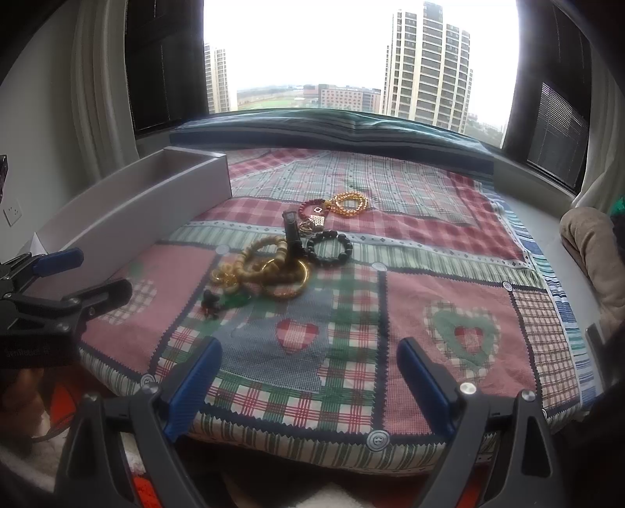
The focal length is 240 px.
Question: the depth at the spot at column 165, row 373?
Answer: Approximately 21.2cm.

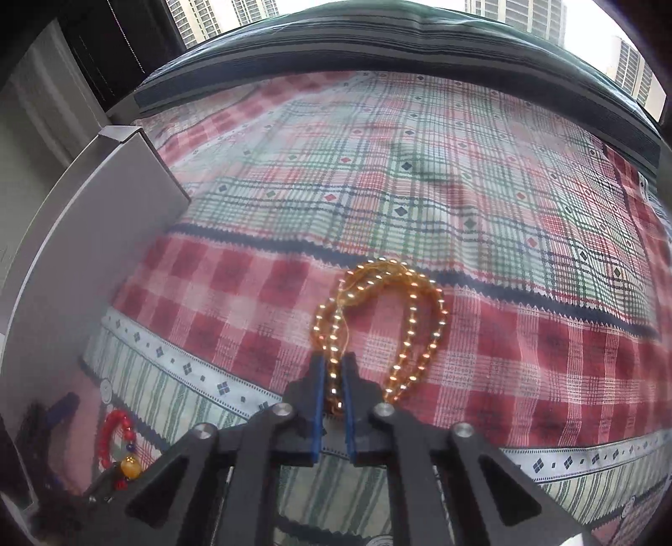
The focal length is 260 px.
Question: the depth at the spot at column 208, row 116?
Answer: Approximately 32.7cm.

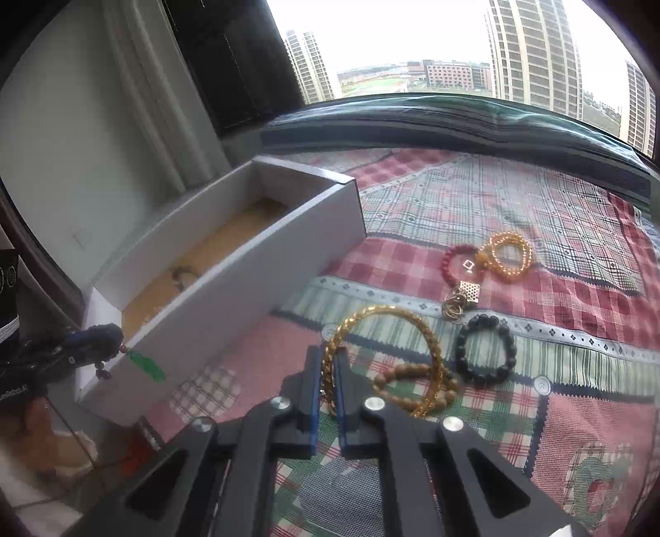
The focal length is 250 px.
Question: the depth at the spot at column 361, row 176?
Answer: Approximately 51.2cm.

